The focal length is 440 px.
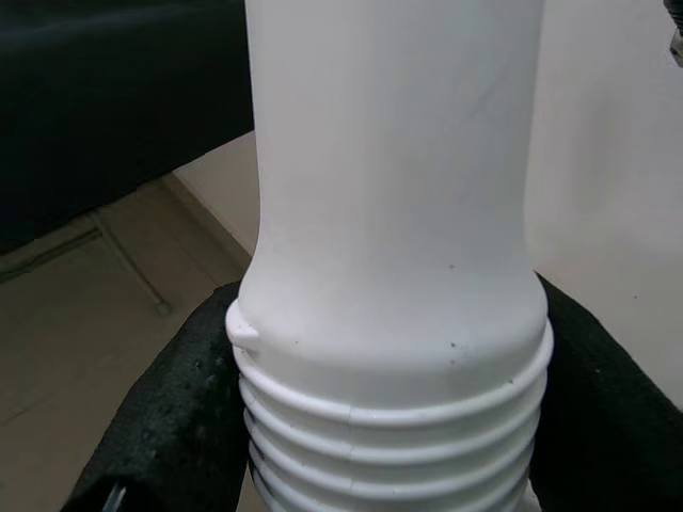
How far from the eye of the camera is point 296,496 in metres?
0.063

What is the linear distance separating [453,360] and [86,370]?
92.2 centimetres

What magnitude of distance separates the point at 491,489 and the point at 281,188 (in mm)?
52

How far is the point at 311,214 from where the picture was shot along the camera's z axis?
0.059 m

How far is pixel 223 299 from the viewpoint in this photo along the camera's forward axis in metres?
0.078

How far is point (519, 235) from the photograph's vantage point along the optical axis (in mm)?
64

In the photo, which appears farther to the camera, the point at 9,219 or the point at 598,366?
the point at 9,219

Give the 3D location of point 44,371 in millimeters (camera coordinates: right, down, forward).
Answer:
(-556, 211, 797)

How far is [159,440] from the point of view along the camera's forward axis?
0.180 feet

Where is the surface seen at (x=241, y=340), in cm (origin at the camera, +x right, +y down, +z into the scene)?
(-1.5, 1.2, 6.3)

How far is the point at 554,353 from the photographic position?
6.8cm

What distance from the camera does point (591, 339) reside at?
66 millimetres

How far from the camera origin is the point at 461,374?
5.6 centimetres

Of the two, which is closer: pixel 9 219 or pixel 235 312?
pixel 235 312

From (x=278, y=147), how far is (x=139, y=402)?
0.039m

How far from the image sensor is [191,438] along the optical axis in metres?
0.057

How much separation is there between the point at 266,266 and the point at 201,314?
0.018m

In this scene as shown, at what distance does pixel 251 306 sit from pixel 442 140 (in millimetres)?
36

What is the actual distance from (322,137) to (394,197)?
1.2 cm

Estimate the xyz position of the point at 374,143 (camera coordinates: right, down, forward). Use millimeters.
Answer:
(4, -15, 56)
